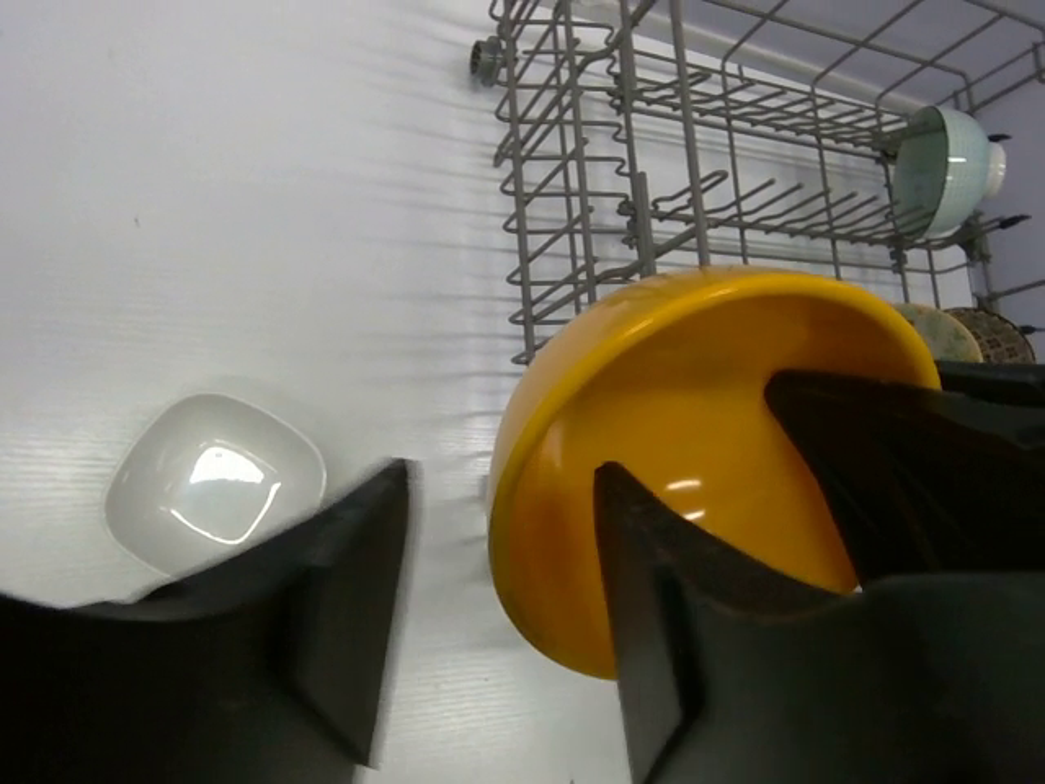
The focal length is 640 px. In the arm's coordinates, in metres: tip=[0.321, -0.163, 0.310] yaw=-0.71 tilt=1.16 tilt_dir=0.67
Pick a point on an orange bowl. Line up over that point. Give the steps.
Orange bowl: pixel (650, 383)
Spot straight below the gripper: (502, 470)
Offset right in the image ~ 0.050 m
Offset up in the image ~ 0.029 m
Image right, in the arm's axes = (cos(yaw), sin(yaw)) = (cos(-0.71), sin(-0.71)) = (0.758, -0.652)
Image up, in the arm's axes = (-sin(yaw), cos(yaw)) = (0.652, 0.758)
Move = offset right * image right + offset up * image up = 0.050 * (0.758, -0.652) + 0.029 * (0.652, 0.758) = (0.057, -0.011) m
New position = tip + move = (0.321, -0.163) + (0.057, -0.011) = (0.378, -0.174) m
Distance to move = sqrt(0.057**2 + (-0.011)**2) = 0.058 m
Lined up to begin with (within 0.02 m)? 0.058 >= 0.02, so no
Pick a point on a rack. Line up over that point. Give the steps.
Rack: pixel (632, 134)
Spot straight below the gripper: (502, 470)
Offset right in the image ~ 0.205 m
Offset up in the image ~ 0.305 m
Image right, in the arm's axes = (cos(yaw), sin(yaw)) = (cos(-0.71), sin(-0.71)) = (0.758, -0.652)
Image up, in the arm's axes = (-sin(yaw), cos(yaw)) = (0.652, 0.758)
Move = offset right * image right + offset up * image up = 0.205 * (0.758, -0.652) + 0.305 * (0.652, 0.758) = (0.354, 0.098) m
New position = tip + move = (0.321, -0.163) + (0.354, 0.098) = (0.675, -0.065) m
Distance to move = sqrt(0.354**2 + 0.098**2) = 0.367 m
Lined up to begin with (within 0.02 m)? 0.367 >= 0.02, so no
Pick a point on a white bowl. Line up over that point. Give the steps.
White bowl: pixel (219, 474)
Spot straight below the gripper: (502, 470)
Offset right in the image ~ -0.073 m
Offset up in the image ~ 0.028 m
Image right, in the arm's axes = (cos(yaw), sin(yaw)) = (cos(-0.71), sin(-0.71)) = (0.758, -0.652)
Image up, in the arm's axes = (-sin(yaw), cos(yaw)) = (0.652, 0.758)
Move = offset right * image right + offset up * image up = -0.073 * (0.758, -0.652) + 0.028 * (0.652, 0.758) = (-0.037, 0.069) m
New position = tip + move = (0.321, -0.163) + (-0.037, 0.069) = (0.284, -0.094) m
Distance to move = sqrt((-0.037)**2 + 0.069**2) = 0.078 m
Lined up to begin with (within 0.02 m)? 0.078 >= 0.02, so no
